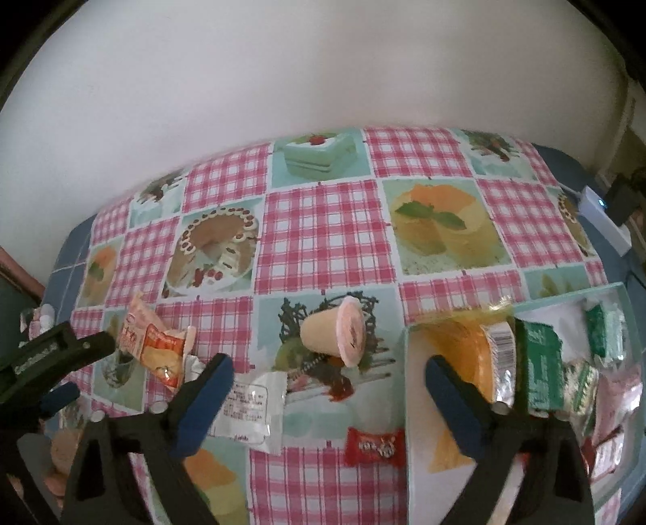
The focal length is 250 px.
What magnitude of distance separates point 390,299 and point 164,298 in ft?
0.749

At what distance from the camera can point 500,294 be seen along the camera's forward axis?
0.590ft

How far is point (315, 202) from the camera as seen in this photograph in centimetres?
24.9

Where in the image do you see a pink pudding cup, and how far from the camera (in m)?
[335, 337], 0.148 m

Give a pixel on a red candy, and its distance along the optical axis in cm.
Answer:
(374, 444), 14.1 cm

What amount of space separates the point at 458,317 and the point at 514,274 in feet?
0.347

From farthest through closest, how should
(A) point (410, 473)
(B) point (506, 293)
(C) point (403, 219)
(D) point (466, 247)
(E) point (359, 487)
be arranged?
(C) point (403, 219) → (D) point (466, 247) → (B) point (506, 293) → (E) point (359, 487) → (A) point (410, 473)

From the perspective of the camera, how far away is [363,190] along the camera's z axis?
24.7 centimetres

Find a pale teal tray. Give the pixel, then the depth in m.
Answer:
(406, 424), 0.125 m

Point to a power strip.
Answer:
[602, 218]

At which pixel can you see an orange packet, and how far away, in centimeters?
[472, 355], 11.9 centimeters

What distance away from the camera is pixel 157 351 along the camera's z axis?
169 mm

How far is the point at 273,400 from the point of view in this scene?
0.547ft

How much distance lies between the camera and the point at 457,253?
0.204 m

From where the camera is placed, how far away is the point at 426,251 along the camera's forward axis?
0.686 feet

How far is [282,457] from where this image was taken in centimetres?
14.9

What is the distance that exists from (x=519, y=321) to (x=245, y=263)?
0.244 metres

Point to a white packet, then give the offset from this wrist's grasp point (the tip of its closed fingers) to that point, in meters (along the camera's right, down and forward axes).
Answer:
(250, 408), offset (-0.056, 0.052, 0.027)

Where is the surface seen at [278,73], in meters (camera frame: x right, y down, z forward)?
(-0.064, -0.274, 0.231)

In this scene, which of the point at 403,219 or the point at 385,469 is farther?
the point at 403,219

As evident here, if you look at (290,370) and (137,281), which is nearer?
(290,370)

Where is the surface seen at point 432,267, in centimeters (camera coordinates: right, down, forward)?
(9.1, -1.4, 20.1)

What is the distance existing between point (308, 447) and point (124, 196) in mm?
473
